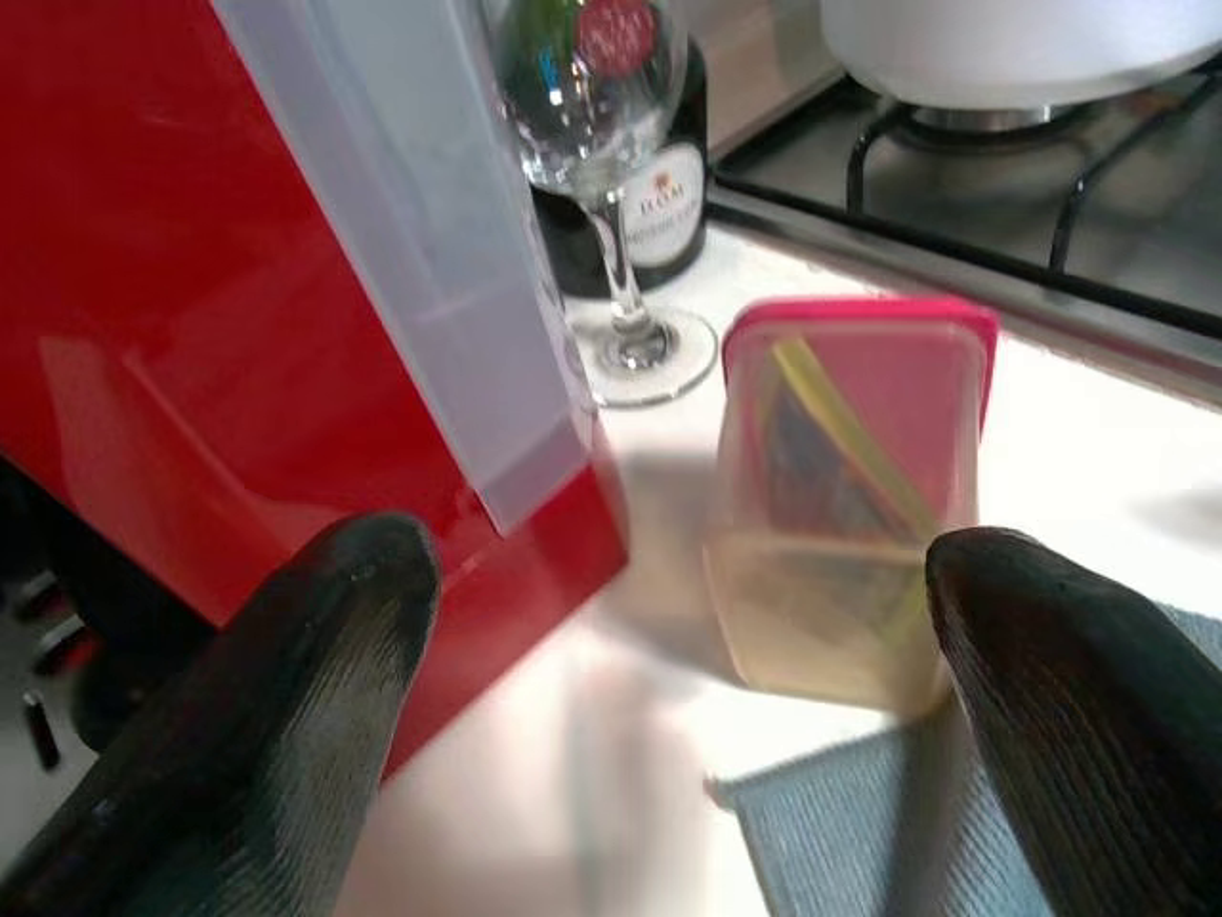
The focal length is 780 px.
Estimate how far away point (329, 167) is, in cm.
13.3
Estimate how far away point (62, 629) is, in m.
0.25
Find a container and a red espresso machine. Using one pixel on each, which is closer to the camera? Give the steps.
Container: at (854, 396), depth ≈ 19.1 cm
Red espresso machine: at (281, 304), depth ≈ 13.9 cm
Depths: 13.9 < 19.1
Closer to the camera: red espresso machine
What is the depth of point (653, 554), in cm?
27.4
